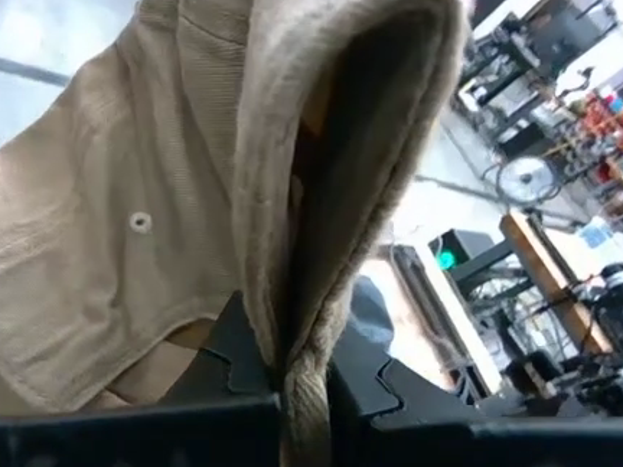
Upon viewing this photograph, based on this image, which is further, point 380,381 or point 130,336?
point 130,336

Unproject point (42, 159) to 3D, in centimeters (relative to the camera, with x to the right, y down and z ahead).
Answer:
(-11.3, -3.1, 18.5)

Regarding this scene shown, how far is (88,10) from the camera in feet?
7.05

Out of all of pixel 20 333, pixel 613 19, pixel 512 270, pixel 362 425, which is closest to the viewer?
pixel 362 425

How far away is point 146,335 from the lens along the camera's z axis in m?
0.18

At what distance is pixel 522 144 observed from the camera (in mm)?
5743

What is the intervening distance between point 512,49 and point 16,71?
210.32 inches

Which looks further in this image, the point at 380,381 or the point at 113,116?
the point at 113,116

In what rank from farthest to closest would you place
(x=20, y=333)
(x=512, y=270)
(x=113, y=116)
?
1. (x=512, y=270)
2. (x=113, y=116)
3. (x=20, y=333)

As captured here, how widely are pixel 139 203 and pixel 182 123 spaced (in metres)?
0.04

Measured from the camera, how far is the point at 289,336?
8.1 cm

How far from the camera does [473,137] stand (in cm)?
592.6

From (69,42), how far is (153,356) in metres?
2.21

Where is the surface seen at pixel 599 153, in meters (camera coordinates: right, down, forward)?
(3.071, -0.858, 5.389)

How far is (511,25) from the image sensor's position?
5.56m

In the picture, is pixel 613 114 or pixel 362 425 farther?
pixel 613 114

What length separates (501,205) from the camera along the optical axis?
5.34m

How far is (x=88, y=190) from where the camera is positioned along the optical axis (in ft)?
0.61

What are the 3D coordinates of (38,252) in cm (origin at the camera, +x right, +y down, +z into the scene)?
(-10.8, 0.8, 17.2)

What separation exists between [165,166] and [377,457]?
154 mm

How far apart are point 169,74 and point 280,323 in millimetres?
139

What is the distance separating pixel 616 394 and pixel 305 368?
714mm

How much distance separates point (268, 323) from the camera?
0.255 ft
